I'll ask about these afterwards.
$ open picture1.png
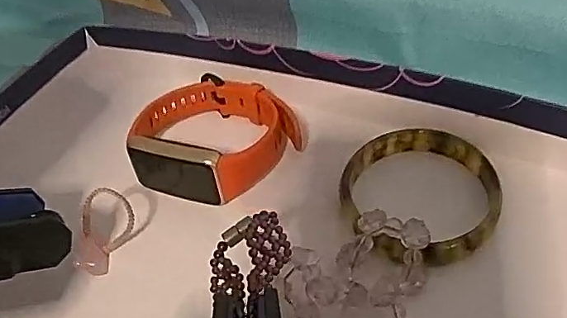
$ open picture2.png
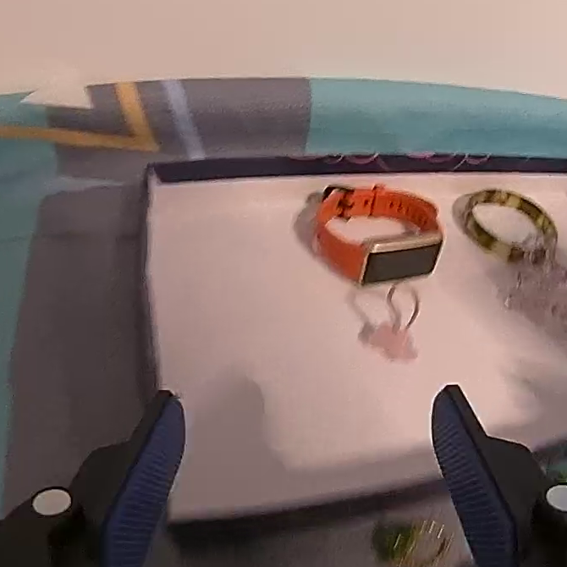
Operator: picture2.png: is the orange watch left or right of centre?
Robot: Right.
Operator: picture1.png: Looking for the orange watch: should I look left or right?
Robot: Left.
